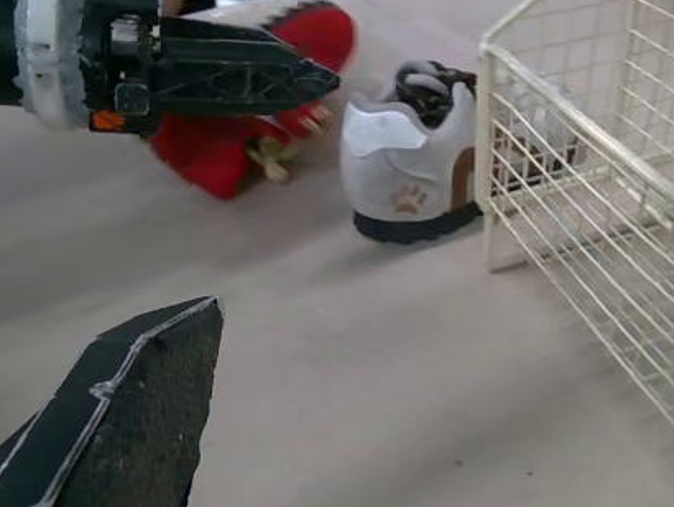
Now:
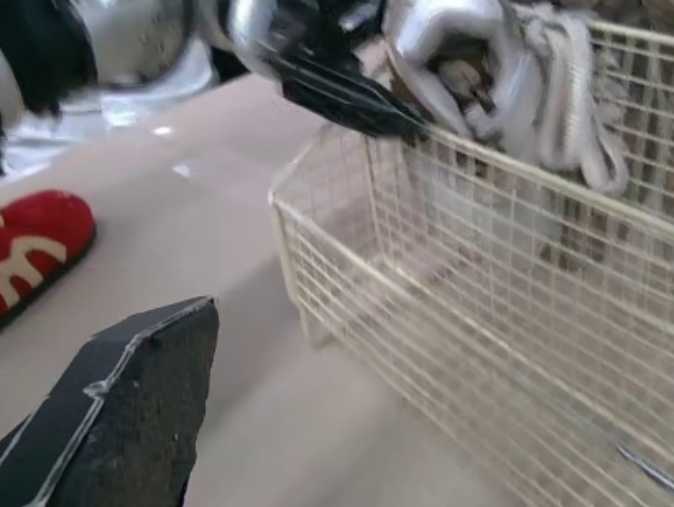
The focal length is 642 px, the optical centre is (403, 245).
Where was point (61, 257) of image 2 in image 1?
hidden
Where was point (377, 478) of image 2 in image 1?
[546, 471]
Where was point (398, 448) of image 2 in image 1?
[585, 437]
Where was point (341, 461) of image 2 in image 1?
[499, 430]
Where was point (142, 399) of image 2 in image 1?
on the gripper
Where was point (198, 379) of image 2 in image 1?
on the gripper
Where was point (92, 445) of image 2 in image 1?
on the gripper
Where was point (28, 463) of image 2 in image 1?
on the gripper
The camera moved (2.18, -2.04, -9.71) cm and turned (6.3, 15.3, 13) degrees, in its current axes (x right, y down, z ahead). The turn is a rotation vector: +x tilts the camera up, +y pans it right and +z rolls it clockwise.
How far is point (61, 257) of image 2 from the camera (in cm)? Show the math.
Match in image 1: hidden, so can't triangulate
Depth ≈ 46.9 cm
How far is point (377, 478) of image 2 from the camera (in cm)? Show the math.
Match in image 1: (546, 471)
Lens distortion: small
With the camera's turn undone = (546, 471) rotated by (-6.3, -15.3, -13) degrees = (431, 525)
Shift in x = 431 − 377 = 54 px
Pixels from centre = 431 − 403 = 28 px
Depth = (focal length × move right − pixels from centre × move ahead) ÷ shift = (642 × 2.18 − 28 × (-9.71)) ÷ 54 = (1399.56 − (-271.88)) ÷ 54 = 1671.44 ÷ 54 = 31.0 cm
